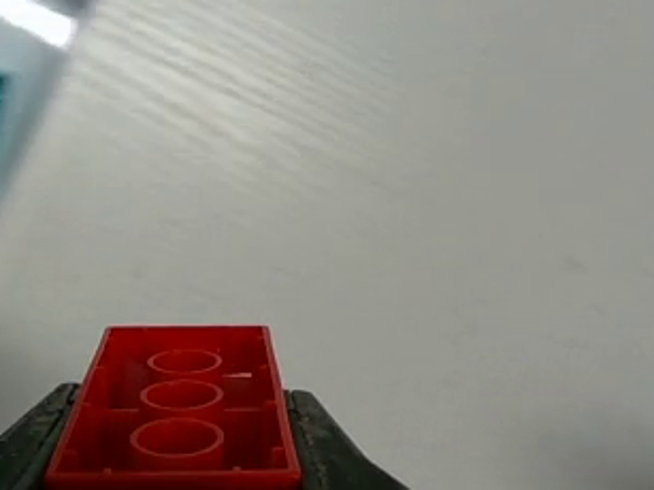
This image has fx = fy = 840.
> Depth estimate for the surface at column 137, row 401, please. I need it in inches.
About 5.3 in.
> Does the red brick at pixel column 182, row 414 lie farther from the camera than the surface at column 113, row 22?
No
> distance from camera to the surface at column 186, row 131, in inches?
Looks like 11.8 in.
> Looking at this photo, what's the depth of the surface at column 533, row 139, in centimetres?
Looks like 35.9 cm.
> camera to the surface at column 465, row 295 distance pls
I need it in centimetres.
Maybe 35.3 cm.
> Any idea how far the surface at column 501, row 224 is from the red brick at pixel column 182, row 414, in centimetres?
My estimate is 25.7 cm.
